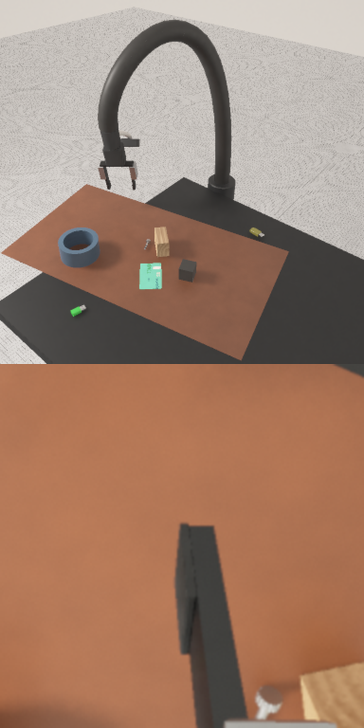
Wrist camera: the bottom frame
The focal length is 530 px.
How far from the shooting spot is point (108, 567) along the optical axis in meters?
0.217

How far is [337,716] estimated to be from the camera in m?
0.250

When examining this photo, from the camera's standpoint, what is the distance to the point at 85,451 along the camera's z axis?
0.607ft

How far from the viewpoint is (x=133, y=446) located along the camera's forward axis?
0.187 meters

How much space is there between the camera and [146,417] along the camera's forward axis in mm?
181

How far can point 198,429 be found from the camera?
18.7 centimetres

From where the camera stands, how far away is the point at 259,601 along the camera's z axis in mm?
239
